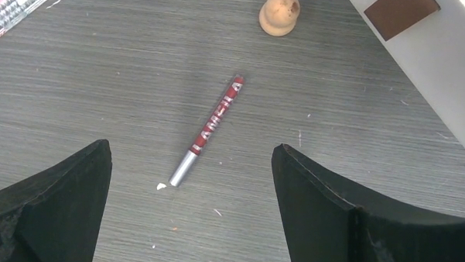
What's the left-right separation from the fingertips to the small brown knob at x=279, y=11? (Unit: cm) Right by 8 centimeters.
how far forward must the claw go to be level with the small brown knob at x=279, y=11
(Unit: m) About 0.18 meters.
